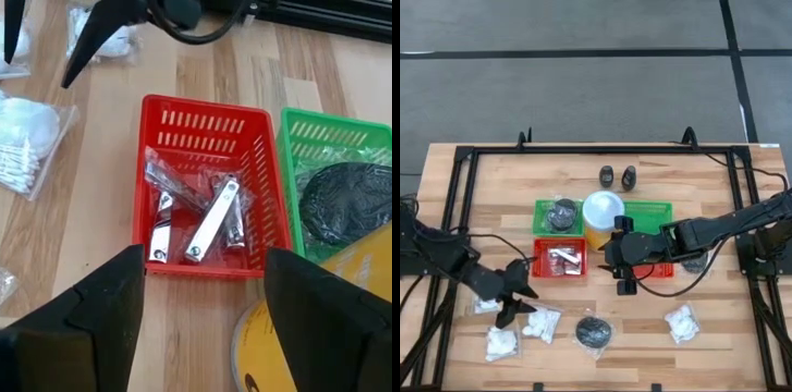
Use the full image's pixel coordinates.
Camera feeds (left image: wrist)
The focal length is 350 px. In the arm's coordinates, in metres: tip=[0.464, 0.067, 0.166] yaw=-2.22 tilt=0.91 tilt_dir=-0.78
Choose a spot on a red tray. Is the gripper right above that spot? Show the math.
Red tray: pixel (206, 185)
Where the gripper would land: (146, 344)
Gap right in the image ≈ 0.049 m
Gap up in the image ≈ 0.139 m
Image right, in the arm's axes = (cos(yaw), sin(yaw)) = (cos(-2.22), sin(-2.22)) = (-0.605, -0.797)
Image up, in the arm's axes = (-sin(yaw), cos(yaw)) = (0.797, -0.605)
Move = gap right · image right + gap up · image up = 0.049 · (-0.605, -0.797) + 0.139 · (0.797, -0.605) = (0.081, -0.123) m
Goal = tip + move = (0.464, 0.067) + (0.081, -0.123) = (0.545, -0.056) m
Length of the move = √(0.081² + (-0.123)²) = 0.147 m
Lined up (within 0.02 m)? 0.147 ≥ 0.02, so no
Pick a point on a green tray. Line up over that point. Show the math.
Green tray: pixel (344, 147)
Where the gripper would land: (146, 344)
Gap right in the image ≈ 0.182 m
Gap up in the image ≈ 0.180 m
Image right, in the arm's axes = (cos(yaw), sin(yaw)) = (cos(-2.22), sin(-2.22)) = (-0.605, -0.797)
Image up, in the arm's axes = (-sin(yaw), cos(yaw)) = (0.797, -0.605)
Move = gap right · image right + gap up · image up = 0.182 · (-0.605, -0.797) + 0.180 · (0.797, -0.605) = (0.033, -0.254) m
Goal = tip + move = (0.464, 0.067) + (0.033, -0.254) = (0.497, -0.187) m
Length of the move = √(0.033² + (-0.254)²) = 0.256 m
Lined up already (within 0.02 m)? 0.256 ≥ 0.02, so no
